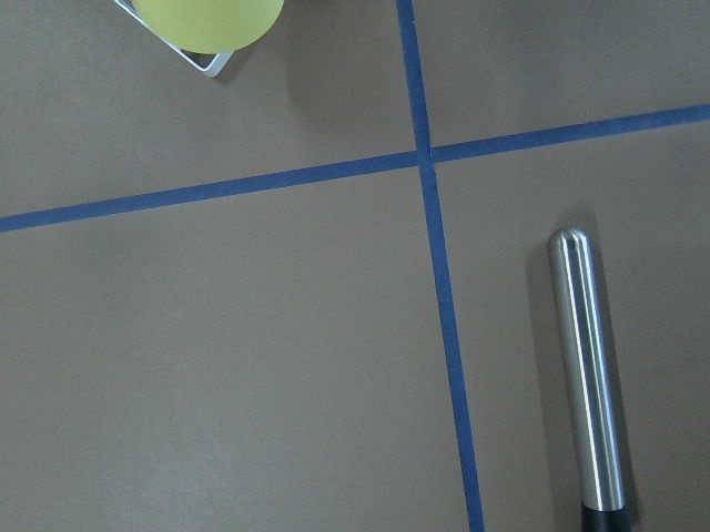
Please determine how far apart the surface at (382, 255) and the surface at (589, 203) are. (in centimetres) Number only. 13.5
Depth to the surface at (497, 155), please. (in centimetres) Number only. 32.7
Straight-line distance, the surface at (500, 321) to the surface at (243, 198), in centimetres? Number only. 18.7
